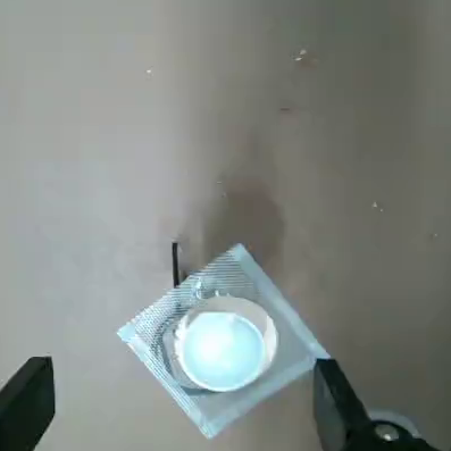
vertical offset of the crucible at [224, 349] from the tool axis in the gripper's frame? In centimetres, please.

down: 7.0 cm

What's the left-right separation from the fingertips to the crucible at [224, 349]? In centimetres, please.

right: 1.6 cm

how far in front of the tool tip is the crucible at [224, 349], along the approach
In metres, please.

about 0.175 m

